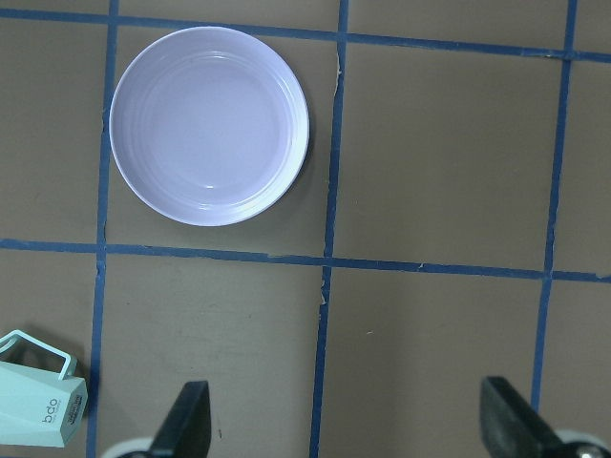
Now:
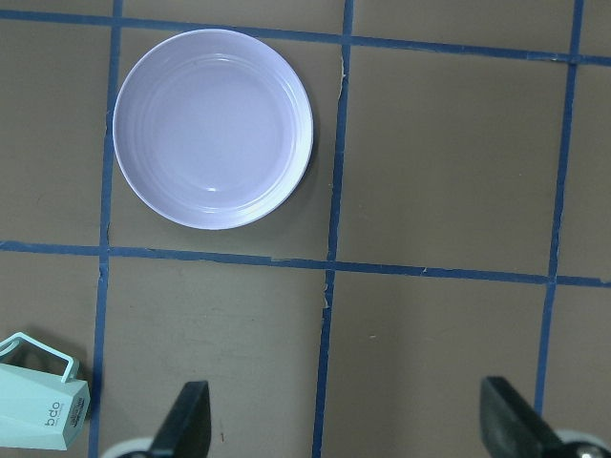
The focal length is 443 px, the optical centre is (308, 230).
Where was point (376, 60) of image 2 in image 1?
[372, 57]
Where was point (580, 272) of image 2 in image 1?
[576, 267]
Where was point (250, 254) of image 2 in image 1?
[247, 250]
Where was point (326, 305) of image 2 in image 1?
[323, 302]
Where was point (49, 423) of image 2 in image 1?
[46, 420]
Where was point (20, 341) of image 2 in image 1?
[17, 338]
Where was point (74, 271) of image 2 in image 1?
[72, 268]
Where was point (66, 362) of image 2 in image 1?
[63, 359]
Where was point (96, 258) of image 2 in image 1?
[93, 255]
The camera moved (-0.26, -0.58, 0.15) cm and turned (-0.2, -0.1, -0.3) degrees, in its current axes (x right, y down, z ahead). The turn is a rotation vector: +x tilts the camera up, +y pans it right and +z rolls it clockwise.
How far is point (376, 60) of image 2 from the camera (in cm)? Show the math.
Same point in image 1: (372, 57)
Lens distortion: small
With the camera's turn undone = (372, 57) rotated by (0.2, 0.1, 0.3) degrees = (374, 56)
Shift in y = 56 − 60 = -4 px, too small to triangulate
Depth ≈ 47.2 cm
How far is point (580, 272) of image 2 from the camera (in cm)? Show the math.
Same point in image 1: (576, 267)
Lens distortion: small
With the camera's turn undone = (576, 267) rotated by (0.2, 0.1, 0.3) degrees = (577, 267)
Shift in y = 267 − 272 = -5 px, too small to triangulate
Depth ≈ 48.4 cm
